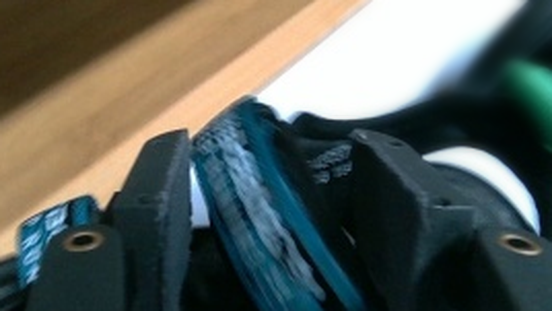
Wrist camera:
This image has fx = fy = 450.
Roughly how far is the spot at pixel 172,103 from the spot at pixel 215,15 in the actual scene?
70 mm
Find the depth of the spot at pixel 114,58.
225 mm
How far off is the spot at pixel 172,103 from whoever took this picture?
210 mm
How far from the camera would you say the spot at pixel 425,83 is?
238 mm
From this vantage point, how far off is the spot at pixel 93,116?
202 mm
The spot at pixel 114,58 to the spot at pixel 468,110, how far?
167 mm
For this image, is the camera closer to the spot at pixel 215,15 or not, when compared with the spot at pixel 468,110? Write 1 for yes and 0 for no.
0
